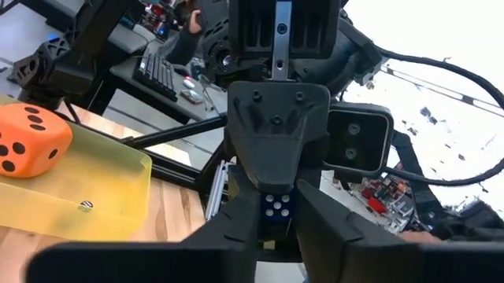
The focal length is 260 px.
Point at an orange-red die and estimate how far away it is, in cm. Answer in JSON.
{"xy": [35, 132], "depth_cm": 34.6}
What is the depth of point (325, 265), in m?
0.070
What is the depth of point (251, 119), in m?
0.139
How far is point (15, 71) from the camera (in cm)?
41.9
